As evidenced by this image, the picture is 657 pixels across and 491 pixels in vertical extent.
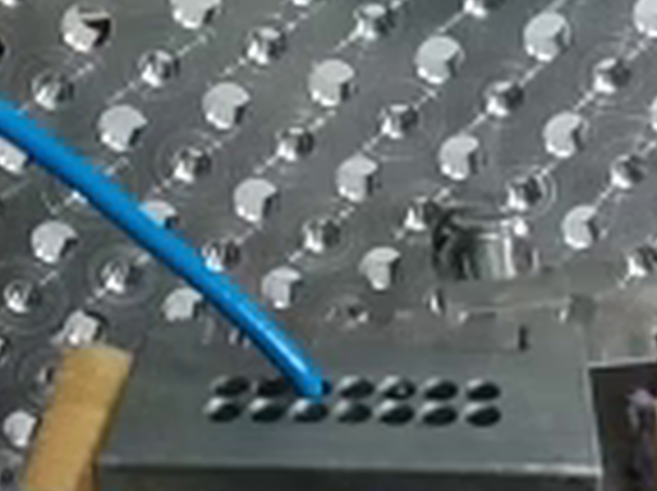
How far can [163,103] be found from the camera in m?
0.25

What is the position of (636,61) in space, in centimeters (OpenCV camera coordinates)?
(5.5, -3.3, 24.5)

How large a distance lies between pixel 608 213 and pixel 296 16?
2.77 inches

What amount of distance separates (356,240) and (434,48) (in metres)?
0.04

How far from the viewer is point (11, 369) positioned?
11.10 inches

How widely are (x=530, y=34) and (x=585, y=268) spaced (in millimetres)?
48

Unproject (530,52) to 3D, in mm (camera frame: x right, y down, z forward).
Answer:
(36, -35, 245)

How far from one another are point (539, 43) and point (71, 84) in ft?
0.28

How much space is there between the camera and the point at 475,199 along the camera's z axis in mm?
259

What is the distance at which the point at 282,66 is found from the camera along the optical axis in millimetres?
248

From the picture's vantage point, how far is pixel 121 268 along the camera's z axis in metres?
0.27

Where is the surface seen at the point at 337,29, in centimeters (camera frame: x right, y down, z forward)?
(0.2, -3.8, 24.4)

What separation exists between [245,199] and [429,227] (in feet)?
0.12

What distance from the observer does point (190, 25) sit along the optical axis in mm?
244

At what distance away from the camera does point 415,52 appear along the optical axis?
0.804ft

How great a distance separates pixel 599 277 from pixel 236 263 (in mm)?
71

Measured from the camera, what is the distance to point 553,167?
255 millimetres

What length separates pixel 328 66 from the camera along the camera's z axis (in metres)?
0.25
